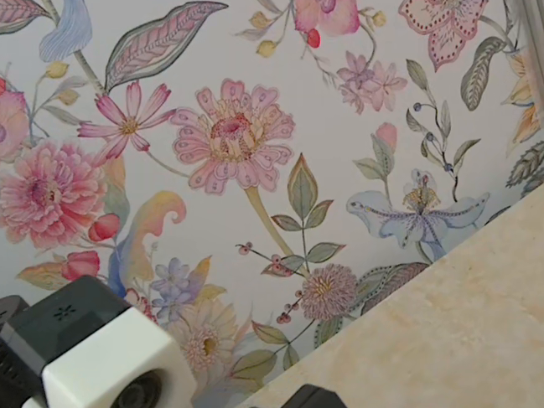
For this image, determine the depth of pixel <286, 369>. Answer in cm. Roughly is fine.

84 centimetres or so.

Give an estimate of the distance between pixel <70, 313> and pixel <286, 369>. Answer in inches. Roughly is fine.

It comes to 28 inches.

